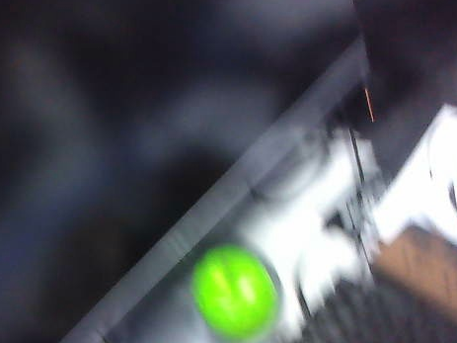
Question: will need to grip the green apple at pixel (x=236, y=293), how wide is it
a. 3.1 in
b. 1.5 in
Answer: a.

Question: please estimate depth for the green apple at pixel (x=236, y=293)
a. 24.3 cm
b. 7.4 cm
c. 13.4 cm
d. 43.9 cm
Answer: d.

